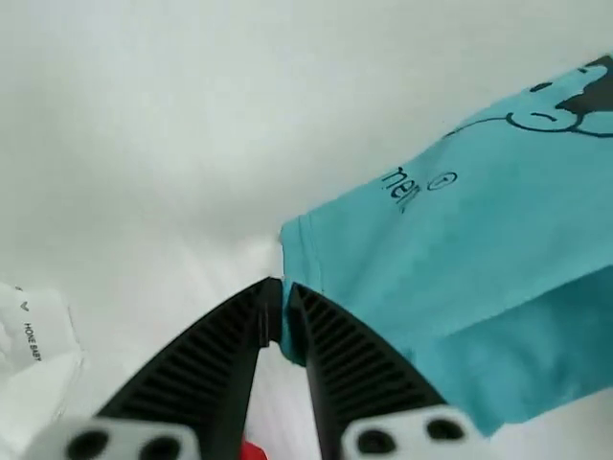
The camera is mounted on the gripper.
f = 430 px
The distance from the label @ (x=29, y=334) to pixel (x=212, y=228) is 0.15m.
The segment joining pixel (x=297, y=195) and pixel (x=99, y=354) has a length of 0.17m.
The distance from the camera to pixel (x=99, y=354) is 0.28m.
